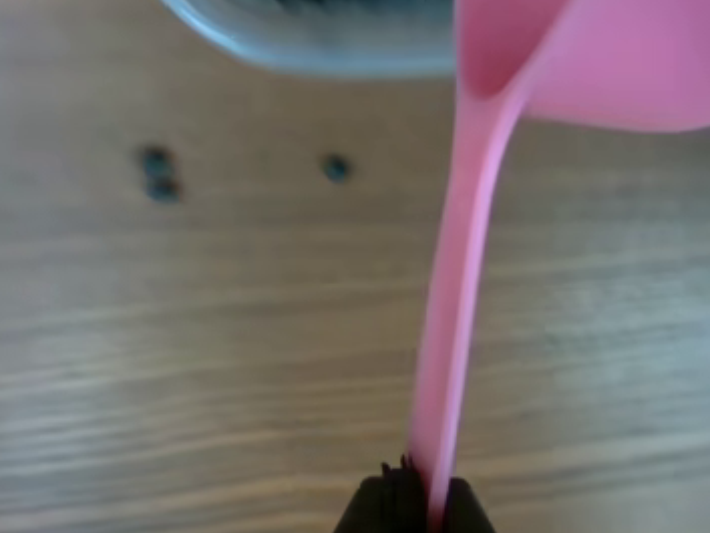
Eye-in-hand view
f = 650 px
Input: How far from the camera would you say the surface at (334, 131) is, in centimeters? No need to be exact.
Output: I'd say 25 centimeters.
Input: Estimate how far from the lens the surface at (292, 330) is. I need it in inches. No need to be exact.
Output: The camera is 11 inches from the surface at (292, 330).
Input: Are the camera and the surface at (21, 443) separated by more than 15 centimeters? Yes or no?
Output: yes
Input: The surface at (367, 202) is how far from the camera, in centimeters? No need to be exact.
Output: Looks like 27 centimeters.
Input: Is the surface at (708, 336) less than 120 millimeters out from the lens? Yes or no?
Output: no
